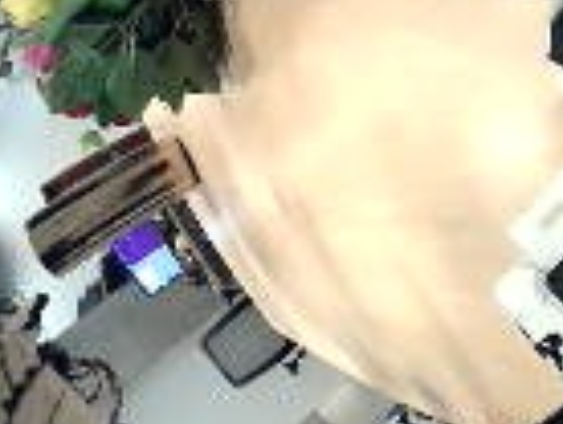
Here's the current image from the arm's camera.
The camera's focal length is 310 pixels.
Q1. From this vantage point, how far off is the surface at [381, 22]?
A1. 4.0 inches

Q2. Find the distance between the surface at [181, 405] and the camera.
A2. 81.3 inches

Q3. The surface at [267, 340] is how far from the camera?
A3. 73.6 inches

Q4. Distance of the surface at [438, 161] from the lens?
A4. 4.4 inches

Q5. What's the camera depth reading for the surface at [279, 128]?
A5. 8.2 inches

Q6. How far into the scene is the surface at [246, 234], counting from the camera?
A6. 17.9 inches

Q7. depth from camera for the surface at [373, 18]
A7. 4.0 inches

